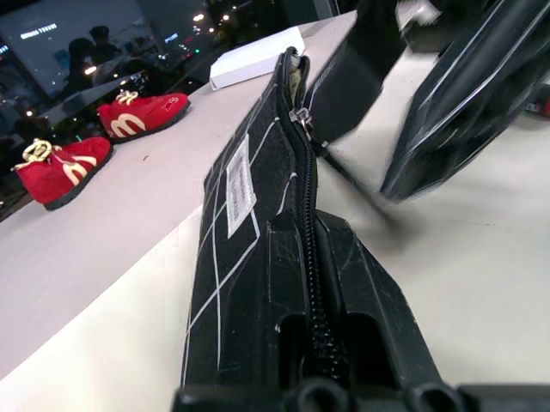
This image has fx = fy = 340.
3D dist point (143, 335) to the grid pouch at (250, 233) (cm): 13
the grid pouch at (250, 233) depth (from camera) (cm): 12
camera-nearest of point (514, 69) and point (143, 335): point (514, 69)
straight-line distance point (374, 32) to point (514, 69) (cm): 7
camera range to point (175, 250) (cm): 27
